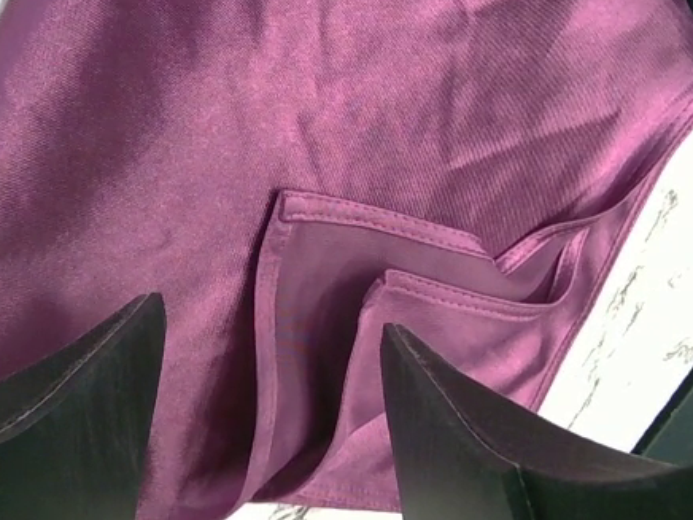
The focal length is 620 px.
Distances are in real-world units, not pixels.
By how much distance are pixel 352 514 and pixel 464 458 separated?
0.639 ft

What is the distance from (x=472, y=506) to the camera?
74 mm

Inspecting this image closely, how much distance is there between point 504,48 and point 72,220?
153 millimetres

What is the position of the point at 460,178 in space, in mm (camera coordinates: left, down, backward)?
(-40, -29, -225)

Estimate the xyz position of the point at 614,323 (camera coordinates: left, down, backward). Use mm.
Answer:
(-129, 31, -312)

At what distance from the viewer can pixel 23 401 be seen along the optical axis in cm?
9.1

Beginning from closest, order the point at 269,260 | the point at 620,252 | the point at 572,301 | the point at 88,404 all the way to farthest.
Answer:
the point at 88,404, the point at 269,260, the point at 572,301, the point at 620,252

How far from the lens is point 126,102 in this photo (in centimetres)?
15.7

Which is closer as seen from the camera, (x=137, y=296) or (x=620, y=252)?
(x=137, y=296)

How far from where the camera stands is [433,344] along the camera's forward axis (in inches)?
8.94

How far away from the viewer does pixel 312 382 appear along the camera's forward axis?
0.213 metres

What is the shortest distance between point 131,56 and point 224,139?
0.034m

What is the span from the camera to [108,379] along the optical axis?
10.6 cm

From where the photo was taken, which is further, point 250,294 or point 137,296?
point 250,294

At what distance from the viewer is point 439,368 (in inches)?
4.41

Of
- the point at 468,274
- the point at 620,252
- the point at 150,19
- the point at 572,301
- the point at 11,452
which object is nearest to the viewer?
the point at 11,452

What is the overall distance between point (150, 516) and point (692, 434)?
1.122ft

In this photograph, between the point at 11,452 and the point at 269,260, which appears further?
the point at 269,260

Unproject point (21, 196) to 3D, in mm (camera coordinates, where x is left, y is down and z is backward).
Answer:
(80, -16, -146)

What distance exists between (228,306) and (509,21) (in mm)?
135

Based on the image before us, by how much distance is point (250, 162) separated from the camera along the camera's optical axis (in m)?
0.180

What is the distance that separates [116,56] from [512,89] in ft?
0.455

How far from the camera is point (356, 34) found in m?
0.187
